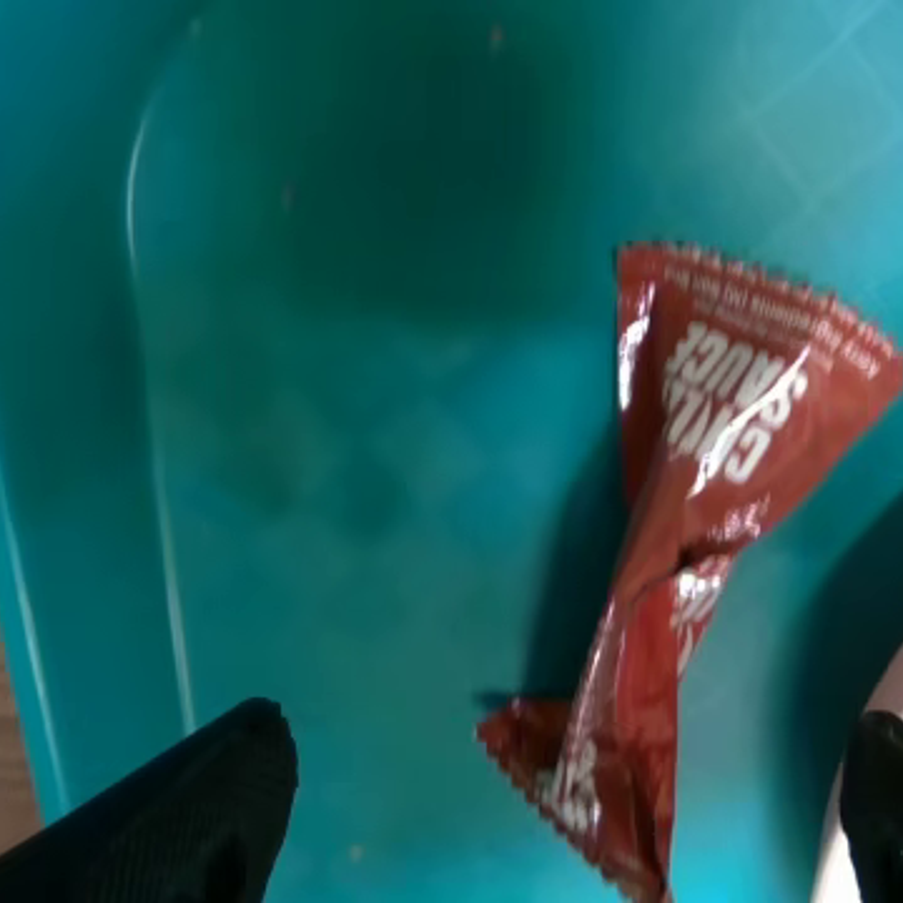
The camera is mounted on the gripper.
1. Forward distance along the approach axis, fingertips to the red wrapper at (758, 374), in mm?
11 millimetres
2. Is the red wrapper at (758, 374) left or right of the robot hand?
right
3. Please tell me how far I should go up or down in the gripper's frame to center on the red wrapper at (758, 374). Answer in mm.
up 42 millimetres
